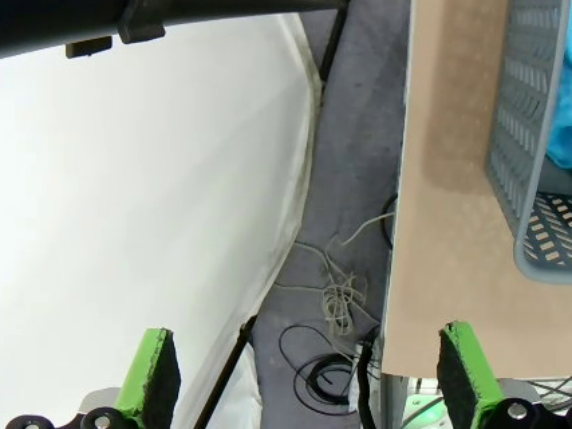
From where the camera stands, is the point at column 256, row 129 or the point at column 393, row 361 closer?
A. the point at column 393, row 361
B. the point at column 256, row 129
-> A. the point at column 393, row 361
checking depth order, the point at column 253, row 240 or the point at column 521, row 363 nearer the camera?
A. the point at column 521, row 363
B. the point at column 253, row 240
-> A. the point at column 521, row 363
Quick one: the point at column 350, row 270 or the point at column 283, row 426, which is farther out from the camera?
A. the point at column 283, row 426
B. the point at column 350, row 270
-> A. the point at column 283, row 426
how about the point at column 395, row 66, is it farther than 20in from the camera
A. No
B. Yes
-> B. Yes
